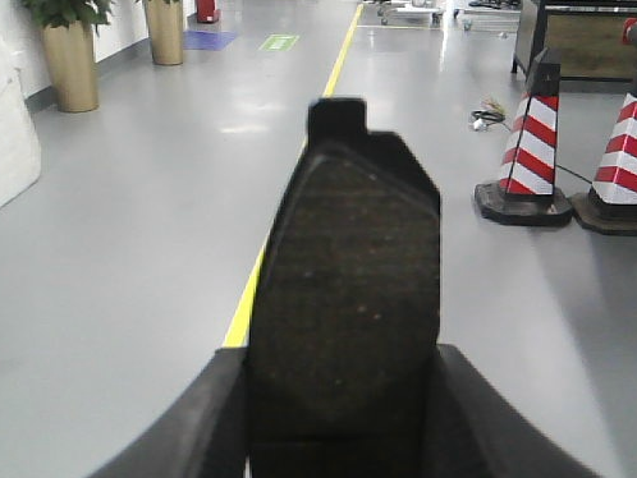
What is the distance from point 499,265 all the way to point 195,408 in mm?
2243

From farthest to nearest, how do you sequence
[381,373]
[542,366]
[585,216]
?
[585,216] > [542,366] > [381,373]

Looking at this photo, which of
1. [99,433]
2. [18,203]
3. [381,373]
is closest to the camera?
[381,373]

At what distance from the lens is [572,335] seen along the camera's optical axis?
6.142ft

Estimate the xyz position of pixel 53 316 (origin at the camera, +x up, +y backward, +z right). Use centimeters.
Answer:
(-23.8, -198.2, -81.5)

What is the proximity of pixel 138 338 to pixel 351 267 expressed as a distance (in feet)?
6.09

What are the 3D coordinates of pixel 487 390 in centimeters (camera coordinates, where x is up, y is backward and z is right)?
(-2.6, -10.8, 2.9)

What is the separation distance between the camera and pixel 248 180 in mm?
2926

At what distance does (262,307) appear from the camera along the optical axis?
0.12 metres

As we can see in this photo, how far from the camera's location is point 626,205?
2480 mm

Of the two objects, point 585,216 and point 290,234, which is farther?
point 585,216

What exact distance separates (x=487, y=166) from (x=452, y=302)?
126.6 centimetres

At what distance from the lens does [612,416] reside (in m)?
1.58

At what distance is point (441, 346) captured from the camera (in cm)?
12.6

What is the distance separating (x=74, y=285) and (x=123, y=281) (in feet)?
0.51

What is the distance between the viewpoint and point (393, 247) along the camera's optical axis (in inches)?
4.66

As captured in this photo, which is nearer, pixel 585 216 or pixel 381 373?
pixel 381 373

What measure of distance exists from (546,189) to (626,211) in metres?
0.31

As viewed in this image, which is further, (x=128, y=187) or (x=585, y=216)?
(x=128, y=187)

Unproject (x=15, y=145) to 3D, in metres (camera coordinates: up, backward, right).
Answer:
(0.405, -2.777, -1.300)

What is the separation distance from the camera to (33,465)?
1458mm

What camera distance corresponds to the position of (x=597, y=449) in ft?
4.88

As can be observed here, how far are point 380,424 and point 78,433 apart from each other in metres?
1.59
